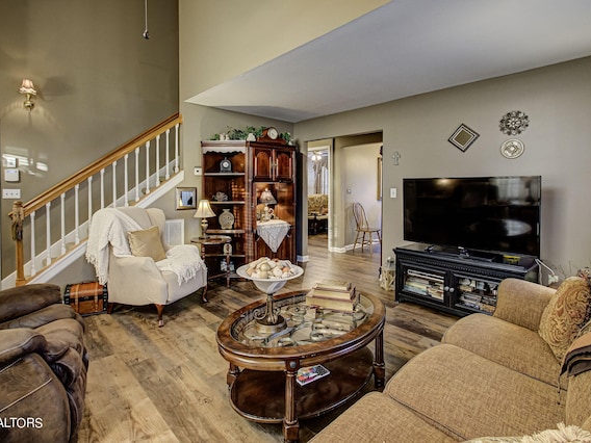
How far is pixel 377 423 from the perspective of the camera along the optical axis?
1105 millimetres

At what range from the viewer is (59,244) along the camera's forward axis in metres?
3.85

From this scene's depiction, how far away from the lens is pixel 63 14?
4.03 meters

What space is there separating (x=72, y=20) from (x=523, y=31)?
4.99 m

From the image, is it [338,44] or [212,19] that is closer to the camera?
[338,44]

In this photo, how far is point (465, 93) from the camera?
368 cm

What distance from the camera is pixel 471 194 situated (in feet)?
10.8

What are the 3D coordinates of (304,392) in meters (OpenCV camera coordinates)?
(0.05, 0.96, 1.83)

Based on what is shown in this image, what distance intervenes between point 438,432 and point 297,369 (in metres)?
0.62

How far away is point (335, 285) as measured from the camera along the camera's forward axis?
2101 mm

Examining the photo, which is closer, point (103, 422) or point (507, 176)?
point (103, 422)

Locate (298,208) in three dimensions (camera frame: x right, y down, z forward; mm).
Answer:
(38, -232, 5812)

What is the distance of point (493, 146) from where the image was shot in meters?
3.52

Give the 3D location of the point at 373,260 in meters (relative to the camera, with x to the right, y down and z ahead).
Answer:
(1.39, 0.70, 5.96)

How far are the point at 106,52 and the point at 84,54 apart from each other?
11.4 inches

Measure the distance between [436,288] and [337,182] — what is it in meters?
3.64

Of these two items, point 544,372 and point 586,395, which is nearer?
point 586,395

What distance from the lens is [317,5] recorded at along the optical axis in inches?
99.7

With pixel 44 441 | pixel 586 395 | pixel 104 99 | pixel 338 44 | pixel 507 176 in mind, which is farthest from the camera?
pixel 104 99

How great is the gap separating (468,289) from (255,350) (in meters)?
2.54

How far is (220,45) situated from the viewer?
3.64 metres

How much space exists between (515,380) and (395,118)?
3.54 metres

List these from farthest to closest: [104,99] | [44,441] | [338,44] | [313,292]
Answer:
[104,99]
[338,44]
[313,292]
[44,441]
